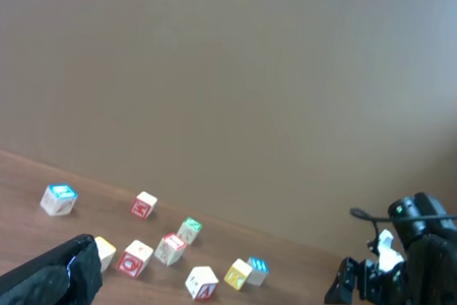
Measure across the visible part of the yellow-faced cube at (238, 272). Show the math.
Physical span ≈ 4.0 cm
Opposite edges: (231, 284), (245, 262)
Span in the image = √((245 - 231)² + (284 - 262)²) = 26 px
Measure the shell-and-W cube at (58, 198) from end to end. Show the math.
Physical span ≈ 4.4 cm
Opposite edges: (51, 214), (66, 184)
Span in the image = √((66 - 51)² + (214 - 184)²) = 34 px
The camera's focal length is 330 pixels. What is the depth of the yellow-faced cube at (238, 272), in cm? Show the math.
Depth = focal length × physical span / span in the image = 330 × 4.0 / 26 = 50.8 cm
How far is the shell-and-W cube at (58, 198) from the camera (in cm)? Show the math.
Depth = focal length × physical span / span in the image = 330 × 4.4 / 34 = 42.7 cm
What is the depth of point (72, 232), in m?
0.444
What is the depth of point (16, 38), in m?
0.494
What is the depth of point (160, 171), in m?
0.634
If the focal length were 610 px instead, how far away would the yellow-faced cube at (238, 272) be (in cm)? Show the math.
Depth = focal length × physical span / span in the image = 610 × 4.0 / 26 = 93.8 cm
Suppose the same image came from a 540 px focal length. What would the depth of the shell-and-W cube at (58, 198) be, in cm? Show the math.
Depth = focal length × physical span / span in the image = 540 × 4.4 / 34 = 69.9 cm
